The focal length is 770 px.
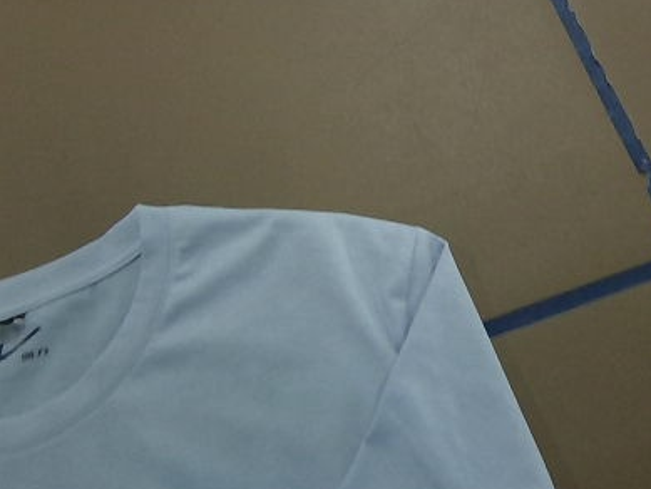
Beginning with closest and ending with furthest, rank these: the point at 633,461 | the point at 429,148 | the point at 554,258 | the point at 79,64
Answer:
the point at 633,461, the point at 554,258, the point at 429,148, the point at 79,64

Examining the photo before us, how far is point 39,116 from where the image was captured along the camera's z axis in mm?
503

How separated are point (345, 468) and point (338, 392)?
0.124 ft

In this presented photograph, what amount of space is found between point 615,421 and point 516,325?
69mm

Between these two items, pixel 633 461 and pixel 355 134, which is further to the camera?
pixel 355 134

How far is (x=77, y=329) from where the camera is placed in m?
0.450

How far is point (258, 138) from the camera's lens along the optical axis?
1.554ft

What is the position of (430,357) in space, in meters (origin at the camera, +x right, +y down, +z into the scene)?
(0.055, 0.059, 0.406)

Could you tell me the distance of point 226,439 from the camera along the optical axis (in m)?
0.417

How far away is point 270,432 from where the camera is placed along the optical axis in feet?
1.361

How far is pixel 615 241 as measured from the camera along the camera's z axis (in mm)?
419

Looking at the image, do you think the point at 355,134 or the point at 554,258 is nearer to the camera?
the point at 554,258

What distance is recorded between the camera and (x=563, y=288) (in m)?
0.416

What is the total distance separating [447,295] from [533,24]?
0.613 ft

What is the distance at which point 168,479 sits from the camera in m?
0.414

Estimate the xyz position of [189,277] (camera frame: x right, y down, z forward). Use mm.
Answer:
(-76, 18, 450)

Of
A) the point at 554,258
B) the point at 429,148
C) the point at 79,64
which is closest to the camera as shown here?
the point at 554,258

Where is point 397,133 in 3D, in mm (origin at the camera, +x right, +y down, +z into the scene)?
(43, -67, 461)

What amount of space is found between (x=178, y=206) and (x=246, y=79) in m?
0.092

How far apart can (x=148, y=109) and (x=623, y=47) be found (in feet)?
0.978

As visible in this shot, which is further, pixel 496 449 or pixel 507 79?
pixel 507 79

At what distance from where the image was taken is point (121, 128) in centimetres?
49.1

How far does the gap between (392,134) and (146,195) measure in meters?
0.151
